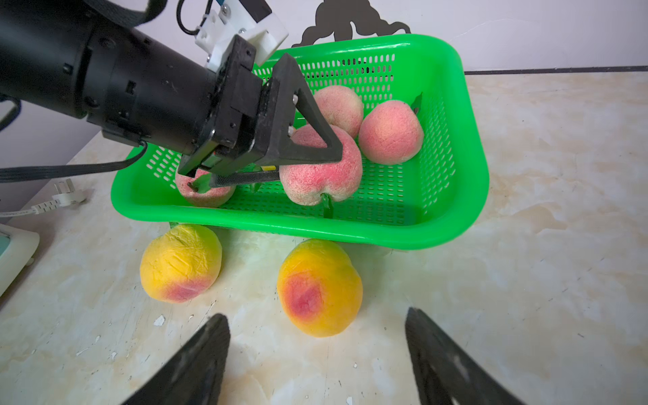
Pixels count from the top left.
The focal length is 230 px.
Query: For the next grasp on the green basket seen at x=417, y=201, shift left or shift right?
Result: right
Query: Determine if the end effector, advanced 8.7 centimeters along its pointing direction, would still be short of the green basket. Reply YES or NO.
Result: YES.
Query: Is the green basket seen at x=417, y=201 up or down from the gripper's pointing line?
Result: Down.
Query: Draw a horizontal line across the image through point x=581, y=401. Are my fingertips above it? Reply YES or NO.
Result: YES.
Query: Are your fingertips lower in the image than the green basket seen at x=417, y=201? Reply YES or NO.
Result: YES.
